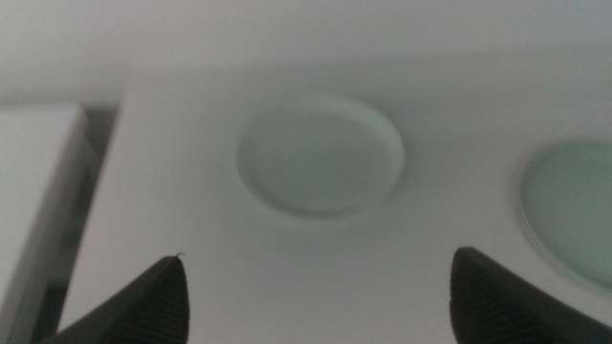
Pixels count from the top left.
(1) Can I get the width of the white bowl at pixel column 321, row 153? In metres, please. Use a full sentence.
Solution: The real-world width of the white bowl at pixel column 321, row 153 is close to 0.183 metres.
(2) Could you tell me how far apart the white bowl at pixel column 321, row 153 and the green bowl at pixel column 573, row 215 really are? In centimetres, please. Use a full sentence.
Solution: The white bowl at pixel column 321, row 153 and the green bowl at pixel column 573, row 215 sit about 26.0 centimetres from each other.
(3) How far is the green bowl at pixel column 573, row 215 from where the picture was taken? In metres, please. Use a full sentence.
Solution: Measured from the camera, the green bowl at pixel column 573, row 215 is 0.424 metres away.
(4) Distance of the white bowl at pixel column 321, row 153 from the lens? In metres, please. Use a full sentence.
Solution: Seen from the camera, the white bowl at pixel column 321, row 153 lies at a depth of 0.488 metres.
